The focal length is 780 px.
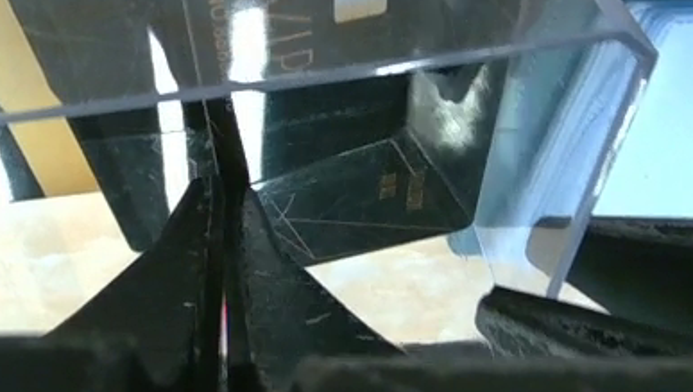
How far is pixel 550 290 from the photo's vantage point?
0.150 metres

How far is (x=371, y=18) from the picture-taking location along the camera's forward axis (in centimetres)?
10.8

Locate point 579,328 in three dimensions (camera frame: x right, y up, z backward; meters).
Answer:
(0.034, -0.019, -0.124)

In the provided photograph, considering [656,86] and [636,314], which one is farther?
[656,86]

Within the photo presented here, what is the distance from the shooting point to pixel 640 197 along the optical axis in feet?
0.715

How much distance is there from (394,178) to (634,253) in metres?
0.043

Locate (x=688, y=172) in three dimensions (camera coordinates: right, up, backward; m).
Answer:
(0.085, 0.007, -0.212)

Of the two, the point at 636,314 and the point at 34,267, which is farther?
the point at 34,267

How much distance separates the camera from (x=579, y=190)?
0.428 ft

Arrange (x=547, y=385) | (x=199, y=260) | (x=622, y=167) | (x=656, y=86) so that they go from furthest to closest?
1. (x=622, y=167)
2. (x=656, y=86)
3. (x=199, y=260)
4. (x=547, y=385)

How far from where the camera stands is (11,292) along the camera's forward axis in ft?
0.770

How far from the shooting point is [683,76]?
180mm

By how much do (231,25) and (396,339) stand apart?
0.205 m

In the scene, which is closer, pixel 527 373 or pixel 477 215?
pixel 527 373

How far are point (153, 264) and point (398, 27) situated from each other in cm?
4.6

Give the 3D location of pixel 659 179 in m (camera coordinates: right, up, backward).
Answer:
(0.078, 0.005, -0.212)

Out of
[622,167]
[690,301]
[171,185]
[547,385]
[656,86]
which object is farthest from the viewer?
[622,167]

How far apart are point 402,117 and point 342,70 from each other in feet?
0.138

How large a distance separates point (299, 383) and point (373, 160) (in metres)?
0.113

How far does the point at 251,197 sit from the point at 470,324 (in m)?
0.175

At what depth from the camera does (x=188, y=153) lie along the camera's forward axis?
0.147 metres

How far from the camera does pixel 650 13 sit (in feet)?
0.542

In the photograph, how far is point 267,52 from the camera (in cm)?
10.7
